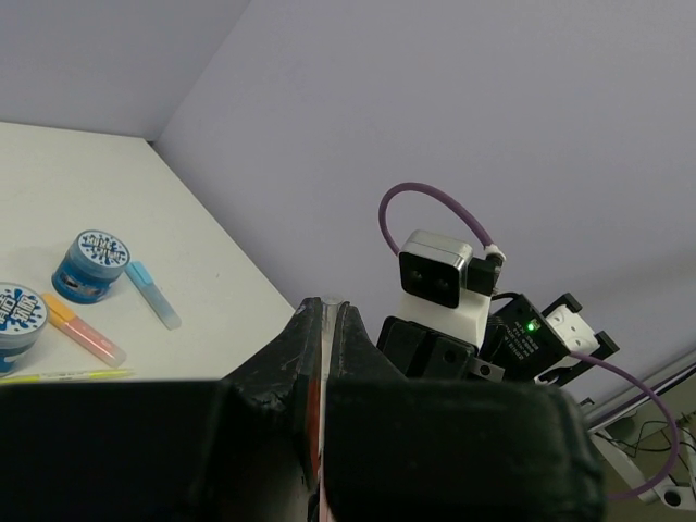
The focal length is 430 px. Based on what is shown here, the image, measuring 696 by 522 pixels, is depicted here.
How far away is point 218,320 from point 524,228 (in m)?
0.533

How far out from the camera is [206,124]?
89.5 centimetres

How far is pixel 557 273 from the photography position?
2.370ft

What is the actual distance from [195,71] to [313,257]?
44.6 centimetres

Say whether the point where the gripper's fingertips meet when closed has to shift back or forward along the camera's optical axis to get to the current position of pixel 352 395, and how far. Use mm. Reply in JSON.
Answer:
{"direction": "back", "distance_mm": 115}

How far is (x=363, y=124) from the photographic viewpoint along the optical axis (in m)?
0.789

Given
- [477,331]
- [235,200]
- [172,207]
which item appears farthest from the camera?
[235,200]

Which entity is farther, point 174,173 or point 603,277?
point 174,173

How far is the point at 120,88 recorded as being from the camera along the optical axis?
29.72 inches

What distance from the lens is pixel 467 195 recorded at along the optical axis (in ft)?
2.461

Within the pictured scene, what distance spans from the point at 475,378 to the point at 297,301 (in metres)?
0.665

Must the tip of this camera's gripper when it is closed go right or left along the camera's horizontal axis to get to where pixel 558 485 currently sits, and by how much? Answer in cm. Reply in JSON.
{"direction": "right", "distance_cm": 2.1}

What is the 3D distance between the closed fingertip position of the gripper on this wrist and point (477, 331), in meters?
0.150

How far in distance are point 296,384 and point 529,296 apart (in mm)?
742

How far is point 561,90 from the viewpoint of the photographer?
670 mm

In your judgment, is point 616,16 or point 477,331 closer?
point 477,331

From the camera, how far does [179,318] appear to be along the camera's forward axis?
2.033ft

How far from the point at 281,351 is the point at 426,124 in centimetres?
72.4

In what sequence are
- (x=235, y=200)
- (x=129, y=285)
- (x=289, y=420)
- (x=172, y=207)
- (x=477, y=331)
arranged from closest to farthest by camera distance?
(x=289, y=420)
(x=477, y=331)
(x=129, y=285)
(x=172, y=207)
(x=235, y=200)

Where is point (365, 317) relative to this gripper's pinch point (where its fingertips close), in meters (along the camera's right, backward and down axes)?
(0.042, -0.708, 0.087)

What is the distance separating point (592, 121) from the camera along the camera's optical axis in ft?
2.177

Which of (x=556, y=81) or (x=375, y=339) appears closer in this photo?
(x=556, y=81)

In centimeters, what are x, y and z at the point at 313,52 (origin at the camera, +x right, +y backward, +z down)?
(-6.4, -79.5, -39.7)

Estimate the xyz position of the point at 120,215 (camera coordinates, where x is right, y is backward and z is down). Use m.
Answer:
(-0.368, -0.686, -0.080)

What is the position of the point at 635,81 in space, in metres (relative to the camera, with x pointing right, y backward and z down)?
(0.433, -0.635, -0.277)

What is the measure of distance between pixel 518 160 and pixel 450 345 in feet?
1.811

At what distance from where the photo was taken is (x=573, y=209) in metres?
0.695
